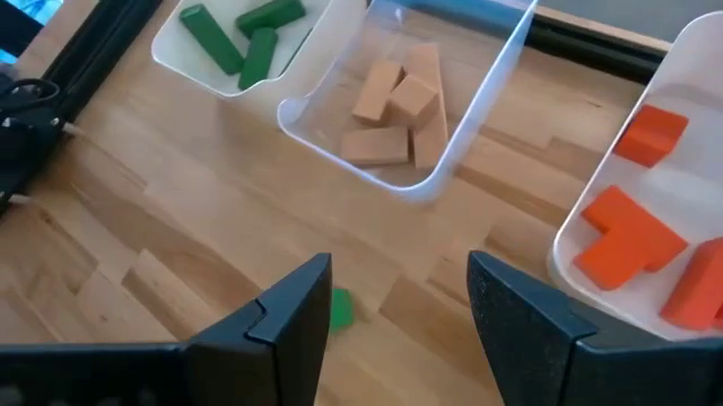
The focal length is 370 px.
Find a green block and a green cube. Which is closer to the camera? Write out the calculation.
Green block: at (197, 20), depth ≈ 35.4 cm
Green cube: at (342, 310), depth ≈ 30.9 cm
Comparison: 30.9 < 35.4
Closer to the camera: green cube
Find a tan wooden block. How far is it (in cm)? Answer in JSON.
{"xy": [385, 77], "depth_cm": 34.9}
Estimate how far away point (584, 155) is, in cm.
29.7
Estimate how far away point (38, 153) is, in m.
0.45
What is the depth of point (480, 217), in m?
0.31
